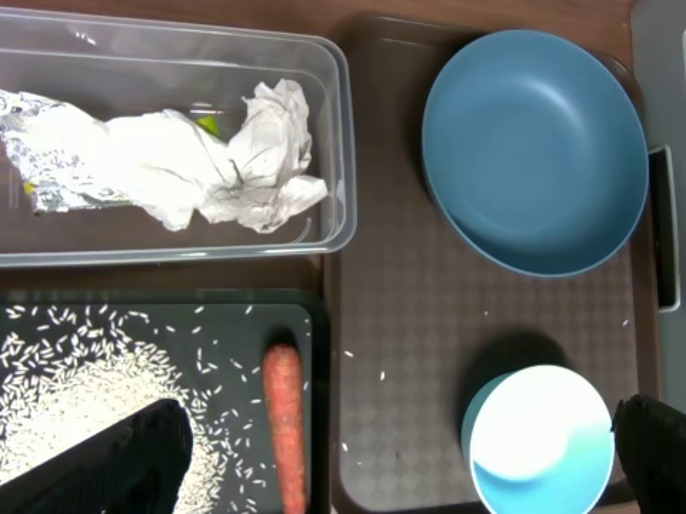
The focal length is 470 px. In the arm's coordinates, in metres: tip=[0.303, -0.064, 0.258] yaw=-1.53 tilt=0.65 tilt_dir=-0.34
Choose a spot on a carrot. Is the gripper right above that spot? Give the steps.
Carrot: pixel (283, 383)
Spot straight below the gripper: (299, 351)
Offset right in the image ≈ -0.011 m
Offset up in the image ≈ -0.022 m
Image right, in the arm's axes = (cos(yaw), sin(yaw)) = (cos(-1.53), sin(-1.53)) = (0.041, -0.999)
Image up, in the arm's axes = (-sin(yaw), cos(yaw)) = (0.999, 0.041)
Move = offset right · image right + offset up · image up = -0.011 · (0.041, -0.999) + (-0.022) · (0.999, 0.041) = (-0.022, 0.010) m
Target = tip + move = (0.303, -0.064) + (-0.022, 0.010) = (0.281, -0.054) m
Distance to move = √((-0.022)² + 0.010²) = 0.024 m
Lined up (within 0.02 m)? 0.024 ≥ 0.02, so no
